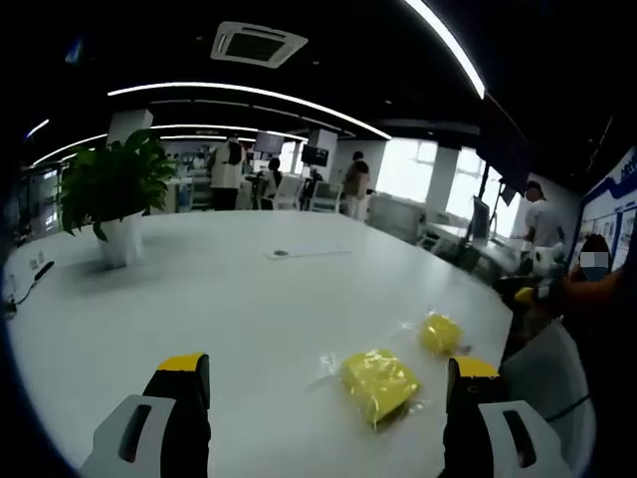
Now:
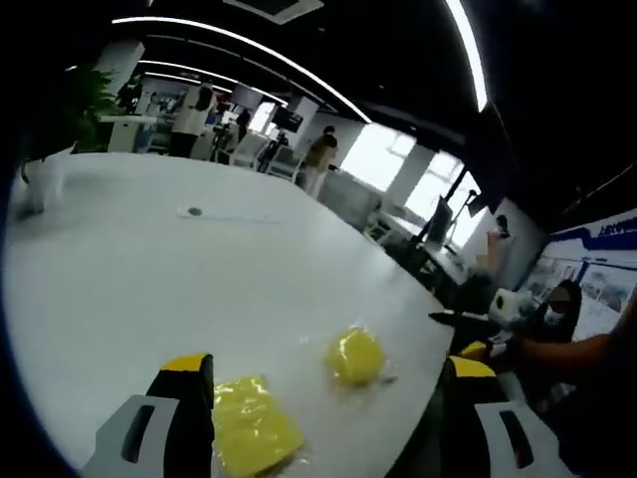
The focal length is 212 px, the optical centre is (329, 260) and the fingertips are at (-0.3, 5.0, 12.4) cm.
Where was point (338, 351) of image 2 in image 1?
[429, 330]
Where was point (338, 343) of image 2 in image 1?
[426, 325]
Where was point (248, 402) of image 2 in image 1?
[383, 361]
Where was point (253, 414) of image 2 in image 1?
[388, 368]
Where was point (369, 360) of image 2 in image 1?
[450, 332]
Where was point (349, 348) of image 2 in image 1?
[435, 327]
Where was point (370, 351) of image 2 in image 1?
[450, 327]
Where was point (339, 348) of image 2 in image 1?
[428, 328]
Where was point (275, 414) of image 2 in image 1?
[400, 366]
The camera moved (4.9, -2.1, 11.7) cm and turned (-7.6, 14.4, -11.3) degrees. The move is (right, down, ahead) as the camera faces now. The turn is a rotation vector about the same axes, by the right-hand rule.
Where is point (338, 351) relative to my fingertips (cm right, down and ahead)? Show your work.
In image 1: (429, 330)
Lens distortion: too large to triangulate
Depth by eye ≈ 25.4 cm
Right of the camera ≈ 1.2 cm
Down from the camera ≈ 11.6 cm
From the fingertips = (right, down, depth) - fingertips = (1.2, 11.6, 25.4) - (-0.3, 5.0, 12.4) = (1.5, 6.6, 13.0) cm
Between the fingers? no
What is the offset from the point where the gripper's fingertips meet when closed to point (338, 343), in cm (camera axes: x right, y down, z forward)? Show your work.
In image 1: (426, 325)
Lens distortion: too large to triangulate
Depth by eye ≈ 26.6 cm
Right of the camera ≈ 1.2 cm
Down from the camera ≈ 11.0 cm
From the fingertips = (right, down, depth) - fingertips = (1.2, 11.0, 26.6) - (-0.3, 5.0, 12.4) = (1.5, 6.0, 14.2) cm
Between the fingers? no
